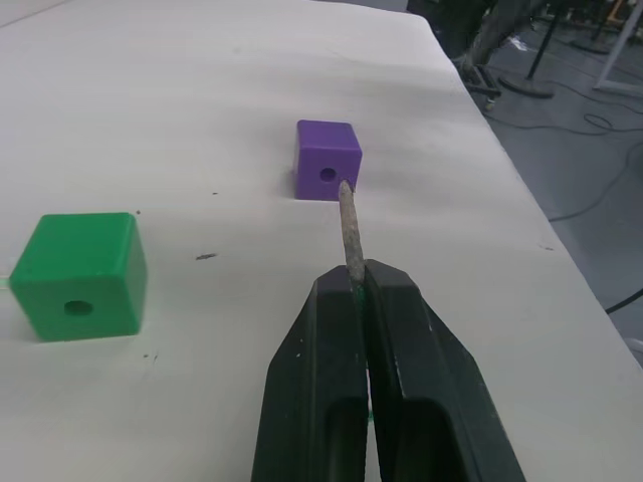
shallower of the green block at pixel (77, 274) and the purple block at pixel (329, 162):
the green block
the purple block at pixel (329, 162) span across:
2.9 cm
